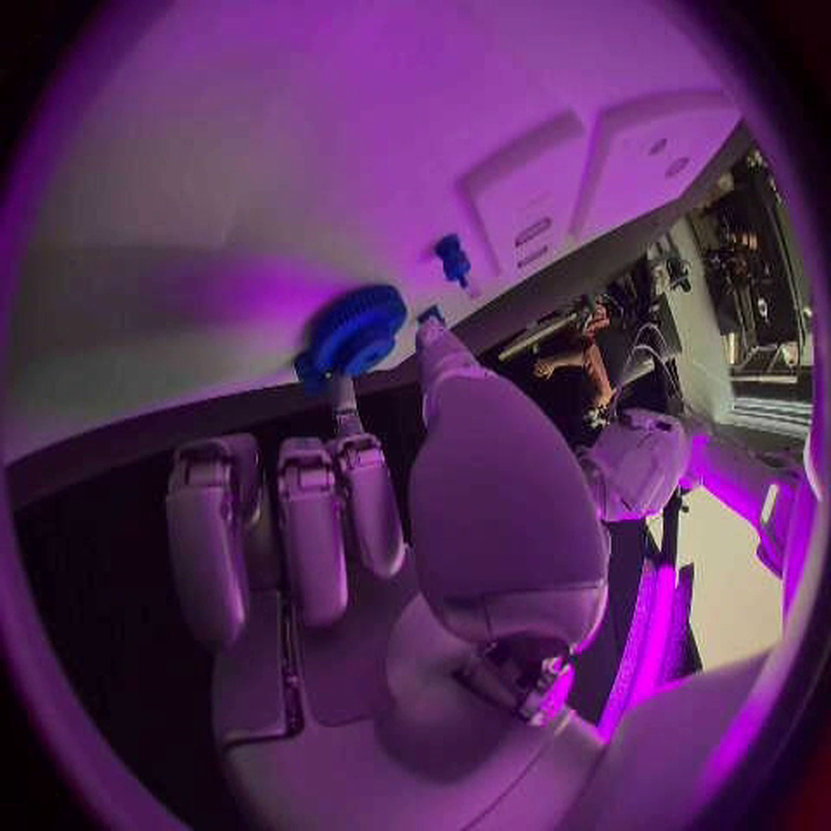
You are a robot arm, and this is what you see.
[request] Camera distance of the blue gear seen at (355, 333), in cm? A rough figure will do. Number only.
[reply] 12
[request] check: width of the blue gear seen at (355, 333) < 1.6 cm? True or false?
[reply] false
